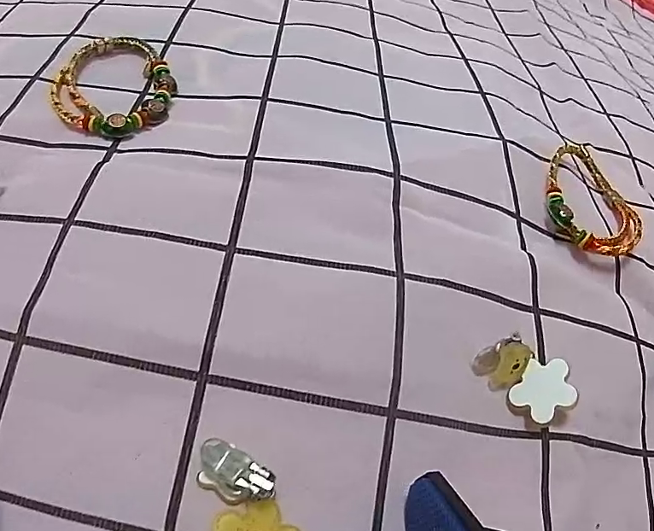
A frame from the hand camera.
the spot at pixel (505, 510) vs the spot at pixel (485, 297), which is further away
spot at pixel (485, 297)

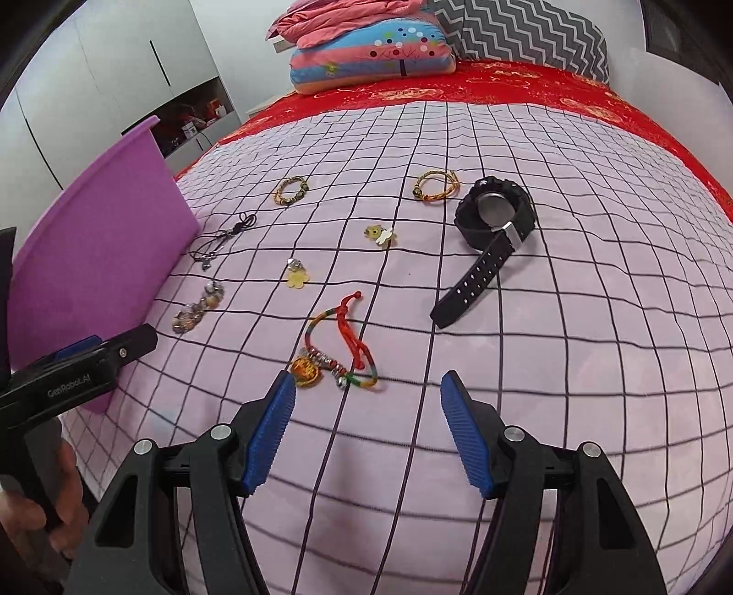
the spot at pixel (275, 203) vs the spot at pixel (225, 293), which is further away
spot at pixel (275, 203)

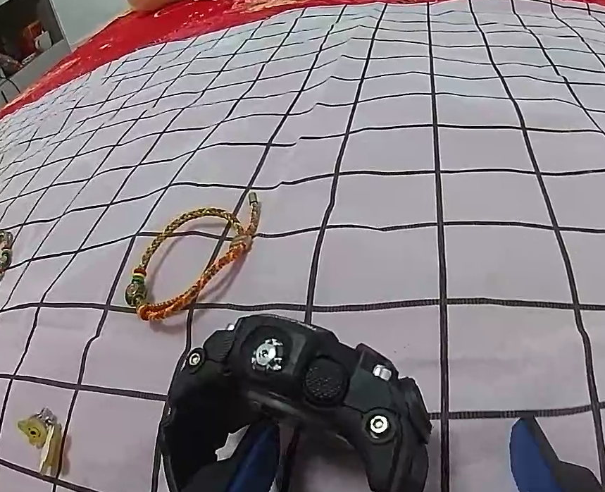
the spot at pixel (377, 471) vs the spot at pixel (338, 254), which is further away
spot at pixel (338, 254)

